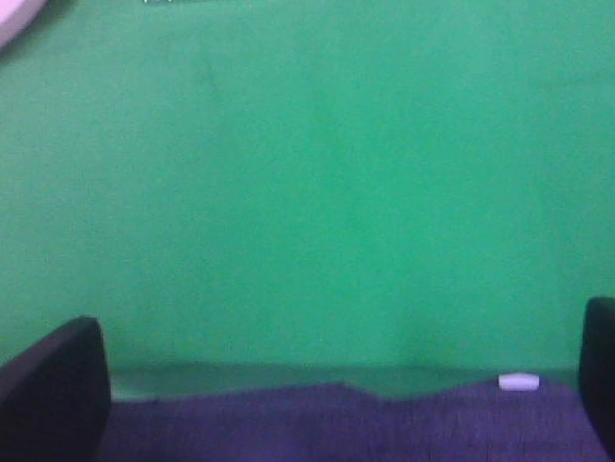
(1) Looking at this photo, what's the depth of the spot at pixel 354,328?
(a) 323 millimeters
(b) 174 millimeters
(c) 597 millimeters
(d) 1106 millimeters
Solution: a
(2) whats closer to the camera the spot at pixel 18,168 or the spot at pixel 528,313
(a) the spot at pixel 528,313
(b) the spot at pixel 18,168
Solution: a
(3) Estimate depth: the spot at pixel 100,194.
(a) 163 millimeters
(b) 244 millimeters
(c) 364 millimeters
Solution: c
